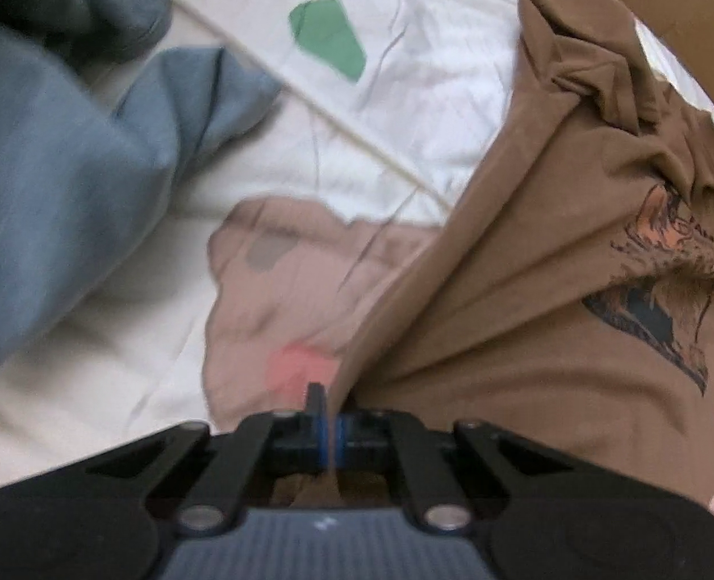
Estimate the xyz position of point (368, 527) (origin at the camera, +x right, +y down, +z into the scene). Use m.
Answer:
(0.002, 0.035, 0.054)

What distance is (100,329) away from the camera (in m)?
0.186

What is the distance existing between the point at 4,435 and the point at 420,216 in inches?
10.29

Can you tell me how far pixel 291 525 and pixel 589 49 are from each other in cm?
35.1

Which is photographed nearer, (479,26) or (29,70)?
(29,70)

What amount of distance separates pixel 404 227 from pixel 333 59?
121mm

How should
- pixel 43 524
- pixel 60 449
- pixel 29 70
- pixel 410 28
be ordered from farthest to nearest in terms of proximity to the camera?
pixel 410 28
pixel 60 449
pixel 29 70
pixel 43 524

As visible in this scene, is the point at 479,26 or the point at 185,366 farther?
the point at 479,26

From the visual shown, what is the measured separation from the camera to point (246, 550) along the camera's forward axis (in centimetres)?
4.8

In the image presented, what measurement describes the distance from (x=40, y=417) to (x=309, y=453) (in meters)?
0.166

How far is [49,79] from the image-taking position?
4.16 inches

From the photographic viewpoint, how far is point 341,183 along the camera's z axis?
0.759ft

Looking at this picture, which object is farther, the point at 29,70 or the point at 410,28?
the point at 410,28

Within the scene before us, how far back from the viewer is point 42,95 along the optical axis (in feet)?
0.346

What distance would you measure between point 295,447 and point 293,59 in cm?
23.4

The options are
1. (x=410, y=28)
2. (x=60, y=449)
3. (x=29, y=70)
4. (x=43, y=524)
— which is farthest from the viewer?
(x=410, y=28)

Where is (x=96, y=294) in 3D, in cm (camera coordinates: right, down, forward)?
(-13.6, 0.3, 19.0)

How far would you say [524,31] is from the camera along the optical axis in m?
0.270

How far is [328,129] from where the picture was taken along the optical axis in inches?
9.23

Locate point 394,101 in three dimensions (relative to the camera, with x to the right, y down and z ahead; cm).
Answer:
(2.5, -12.0, 24.9)

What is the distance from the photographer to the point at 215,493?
0.195 feet

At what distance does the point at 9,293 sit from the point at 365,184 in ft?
0.620

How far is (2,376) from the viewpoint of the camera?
0.158 meters
